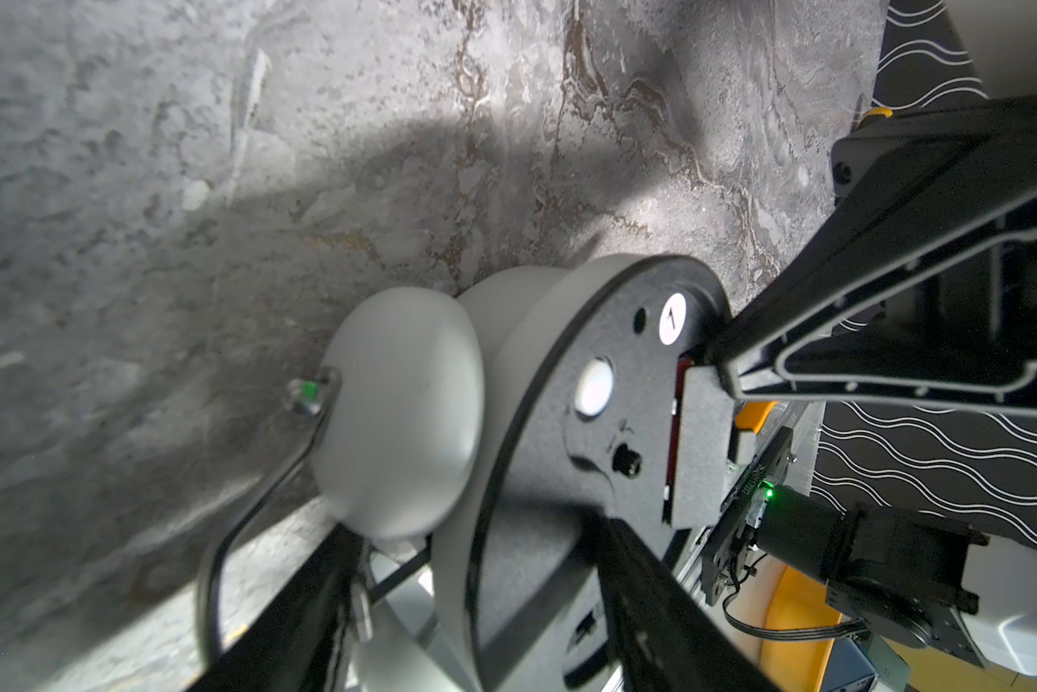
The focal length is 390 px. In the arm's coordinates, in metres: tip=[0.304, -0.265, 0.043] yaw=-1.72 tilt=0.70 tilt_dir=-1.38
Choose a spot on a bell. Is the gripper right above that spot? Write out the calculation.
Bell: pixel (398, 410)
Where the gripper would land: (484, 545)
Offset right in the image ≈ -0.023 m
Offset up in the image ≈ 0.042 m
Image right, in the arm's axes = (cos(yaw), sin(yaw)) = (cos(-1.72), sin(-1.72)) = (-0.149, -0.989)
Image up, in the arm's axes = (-sin(yaw), cos(yaw)) = (0.989, -0.149)
Move = offset right * image right + offset up * image up = -0.023 * (-0.149, -0.989) + 0.042 * (0.989, -0.149) = (0.045, 0.016) m
Target = tip + move = (0.304, -0.265) + (0.045, 0.016) = (0.349, -0.249) m
Length of the move = sqrt(0.045^2 + 0.016^2) = 0.048 m
Lined up (within 0.02 m)? 0.048 >= 0.02, so no
